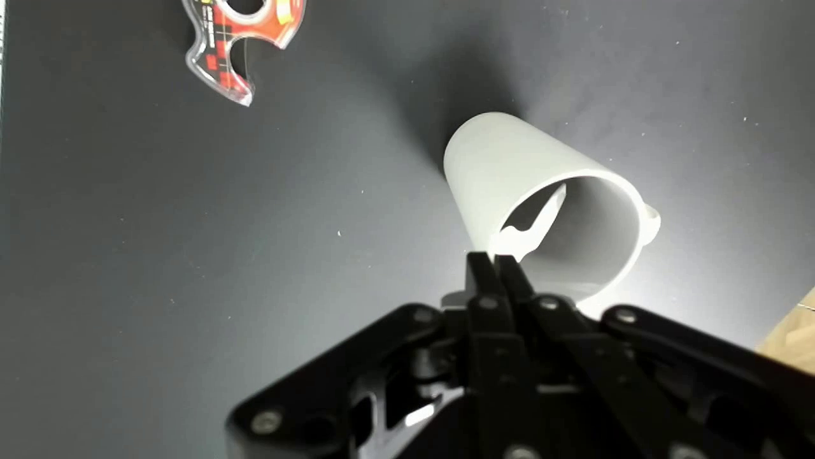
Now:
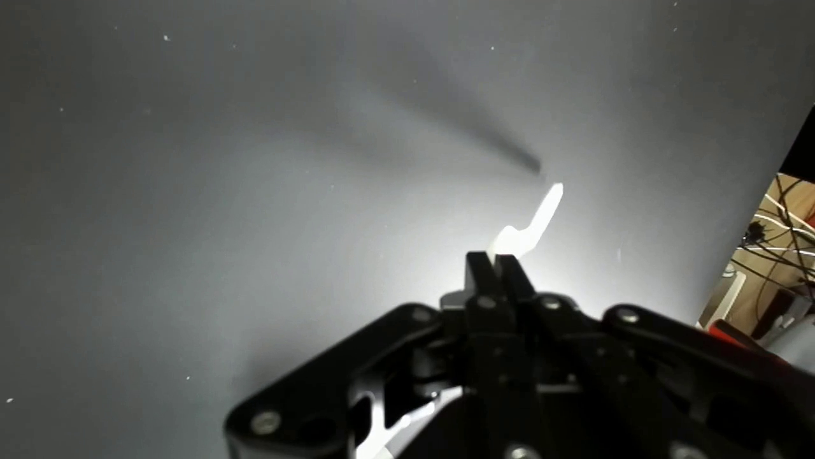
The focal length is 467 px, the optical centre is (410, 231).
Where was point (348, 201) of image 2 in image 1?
out of view
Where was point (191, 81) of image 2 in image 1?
out of view
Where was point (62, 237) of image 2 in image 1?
out of view
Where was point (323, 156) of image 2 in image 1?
out of view
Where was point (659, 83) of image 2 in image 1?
out of view
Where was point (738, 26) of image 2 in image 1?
out of view
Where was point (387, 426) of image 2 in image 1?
moved
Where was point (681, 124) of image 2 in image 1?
out of view
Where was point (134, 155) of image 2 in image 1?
out of view
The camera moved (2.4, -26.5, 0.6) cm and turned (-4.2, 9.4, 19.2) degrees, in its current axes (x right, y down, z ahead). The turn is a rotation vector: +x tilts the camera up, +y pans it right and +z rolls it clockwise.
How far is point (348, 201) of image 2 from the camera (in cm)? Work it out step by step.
In image 1: out of view, so can't triangulate
Depth ~ 23.2 cm
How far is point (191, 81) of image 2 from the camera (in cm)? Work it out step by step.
In image 1: out of view, so can't triangulate
Depth ~ 17.8 cm
